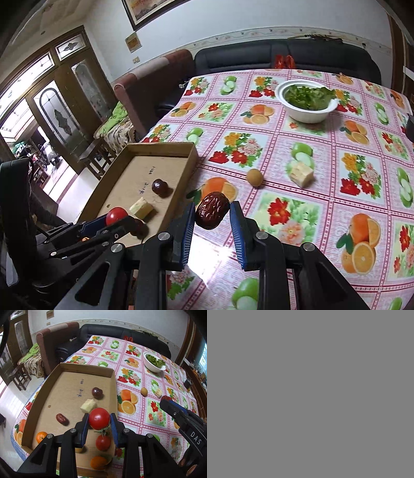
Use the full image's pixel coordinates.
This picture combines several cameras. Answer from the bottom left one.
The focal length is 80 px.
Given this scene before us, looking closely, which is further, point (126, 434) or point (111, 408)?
point (111, 408)

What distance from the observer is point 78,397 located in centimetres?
22.1

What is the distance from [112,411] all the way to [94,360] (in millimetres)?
251

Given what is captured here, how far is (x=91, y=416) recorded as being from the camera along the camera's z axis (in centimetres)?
10.9

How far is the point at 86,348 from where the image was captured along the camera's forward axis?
16.31 inches

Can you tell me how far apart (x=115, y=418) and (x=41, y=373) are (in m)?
1.750

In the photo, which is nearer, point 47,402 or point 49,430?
point 49,430

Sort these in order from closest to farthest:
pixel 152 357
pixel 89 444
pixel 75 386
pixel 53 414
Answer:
1. pixel 89 444
2. pixel 53 414
3. pixel 75 386
4. pixel 152 357

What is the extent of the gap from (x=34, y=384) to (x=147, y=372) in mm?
1825

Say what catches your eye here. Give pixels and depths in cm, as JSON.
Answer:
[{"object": "red tomato", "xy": [99, 418], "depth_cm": 10.4}, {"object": "cardboard tray", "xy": [72, 370], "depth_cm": 27.7}]

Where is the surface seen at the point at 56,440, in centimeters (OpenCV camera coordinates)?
(-4.6, 4.9, 6.7)

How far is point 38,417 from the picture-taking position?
0.168 m

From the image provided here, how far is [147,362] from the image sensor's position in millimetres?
318

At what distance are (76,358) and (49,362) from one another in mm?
1065

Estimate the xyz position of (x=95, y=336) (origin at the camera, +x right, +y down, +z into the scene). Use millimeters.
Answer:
(-25, -395, 440)

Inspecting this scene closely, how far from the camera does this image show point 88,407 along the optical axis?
6.87 inches

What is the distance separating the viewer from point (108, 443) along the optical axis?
134mm

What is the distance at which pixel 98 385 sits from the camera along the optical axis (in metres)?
0.256
